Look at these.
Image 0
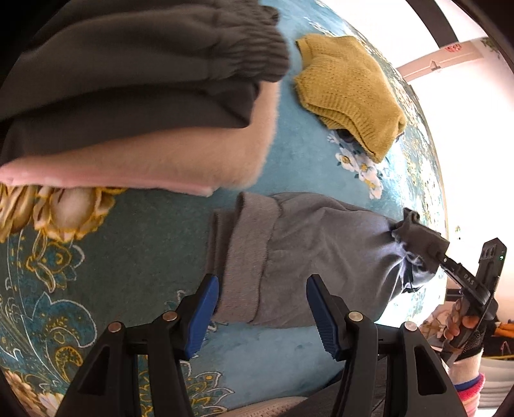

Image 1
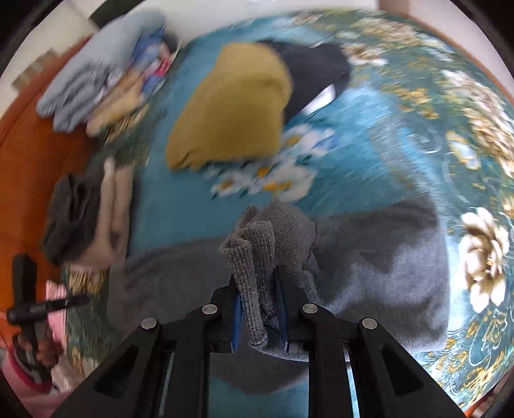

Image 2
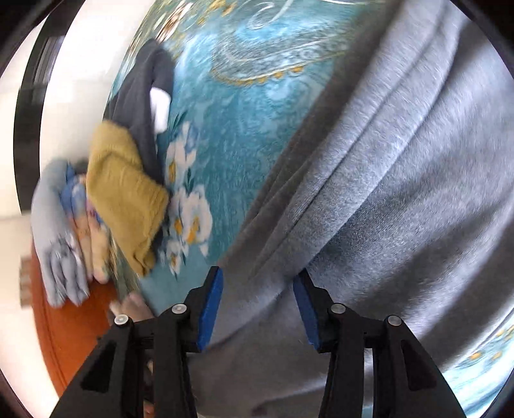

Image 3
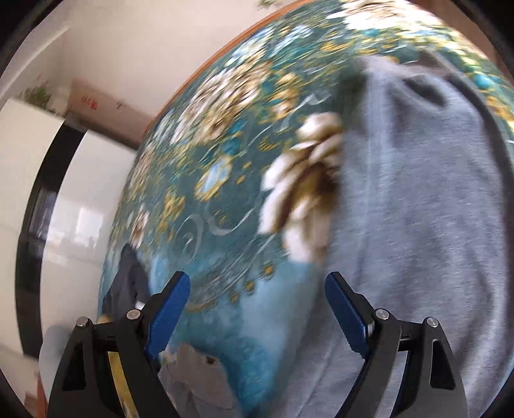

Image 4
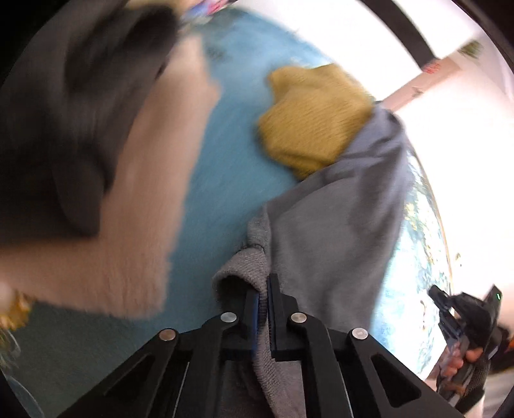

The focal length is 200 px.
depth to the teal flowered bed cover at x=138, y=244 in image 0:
6.4 inches
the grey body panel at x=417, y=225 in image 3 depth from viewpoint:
3.7 inches
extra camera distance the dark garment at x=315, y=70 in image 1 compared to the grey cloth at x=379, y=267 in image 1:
4.6 inches
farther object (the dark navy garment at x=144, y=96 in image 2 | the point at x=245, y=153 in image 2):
the dark navy garment at x=144, y=96 in image 2
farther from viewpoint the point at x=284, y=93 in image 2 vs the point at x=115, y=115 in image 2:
the point at x=115, y=115 in image 2
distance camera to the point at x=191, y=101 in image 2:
7.7 inches
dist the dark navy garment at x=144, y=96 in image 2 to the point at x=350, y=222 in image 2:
11.6 inches
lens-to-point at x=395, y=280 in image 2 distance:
3.5 inches
